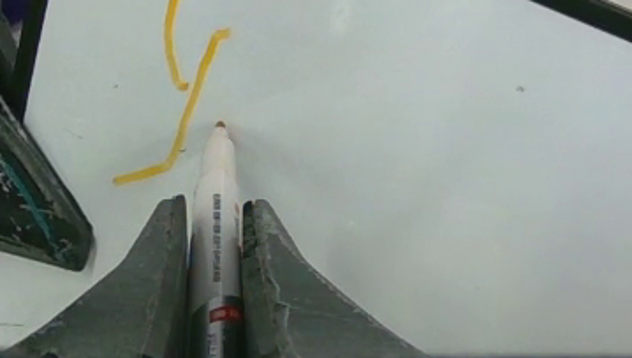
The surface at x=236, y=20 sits 18.5 centimetres from the camera.
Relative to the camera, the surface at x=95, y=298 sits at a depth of 9.3 centimetres.
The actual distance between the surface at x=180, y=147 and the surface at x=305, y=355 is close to 13.3 centimetres.
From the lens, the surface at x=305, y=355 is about 7.7 centimetres away.
